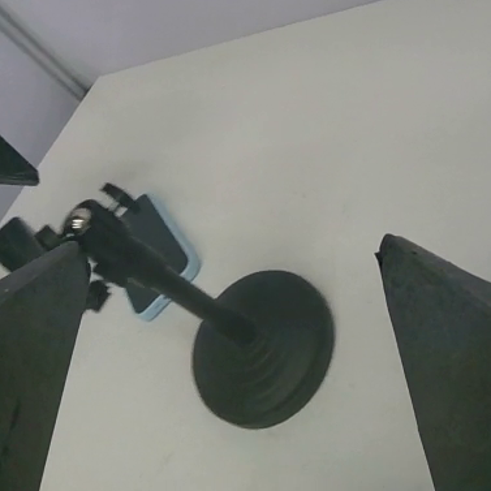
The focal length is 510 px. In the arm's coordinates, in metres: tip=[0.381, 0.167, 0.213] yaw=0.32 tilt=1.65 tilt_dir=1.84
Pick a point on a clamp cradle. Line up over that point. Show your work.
Clamp cradle: pixel (265, 340)
Going straight down, the gripper lands at: (439, 443)
Offset right in the picture ≈ -0.091 m
Offset up in the picture ≈ 0.078 m
Picture right, in the arm's axes = (cos(yaw), sin(yaw)) = (cos(0.32), sin(0.32)) = (0.949, 0.315)
Picture up, in the arm's axes = (-sin(yaw), cos(yaw)) = (-0.315, 0.949)
Move = offset right × picture right + offset up × picture up = -0.091 × (0.949, 0.315) + 0.078 × (-0.315, 0.949) = (-0.111, 0.045) m
Target = tip + move = (0.381, 0.167) + (-0.111, 0.045) = (0.270, 0.212) m
Length of the move = √((-0.111)² + 0.045²) = 0.120 m
Lined up before the move (within 0.02 m)? 0.120 ≥ 0.02, so no
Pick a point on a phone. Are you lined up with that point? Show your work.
Phone: pixel (151, 223)
Going straight down, the gripper lands at: (439, 443)
Offset right in the picture ≈ -0.221 m
Offset up in the picture ≈ 0.250 m
Picture right, in the arm's axes = (cos(yaw), sin(yaw)) = (cos(0.32), sin(0.32)) = (0.949, 0.315)
Picture up, in the arm's axes = (-sin(yaw), cos(yaw)) = (-0.315, 0.949)
Move = offset right × picture right + offset up × picture up = -0.221 × (0.949, 0.315) + 0.250 × (-0.315, 0.949) = (-0.288, 0.168) m
Target = tip + move = (0.381, 0.167) + (-0.288, 0.168) = (0.093, 0.335) m
Length of the move = √((-0.288)² + 0.168²) = 0.333 m
Lined up (within 0.02 m)? 0.333 ≥ 0.02, so no
